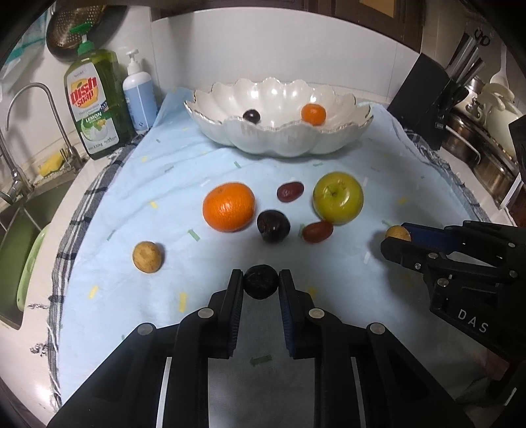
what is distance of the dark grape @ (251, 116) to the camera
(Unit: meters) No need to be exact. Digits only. 0.30
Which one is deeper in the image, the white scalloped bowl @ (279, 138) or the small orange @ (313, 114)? small orange
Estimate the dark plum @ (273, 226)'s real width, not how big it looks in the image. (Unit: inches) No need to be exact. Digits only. 1
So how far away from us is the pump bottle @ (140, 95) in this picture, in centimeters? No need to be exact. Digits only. 27
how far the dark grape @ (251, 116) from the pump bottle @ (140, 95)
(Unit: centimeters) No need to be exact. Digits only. 22
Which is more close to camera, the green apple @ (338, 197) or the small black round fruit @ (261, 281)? small black round fruit
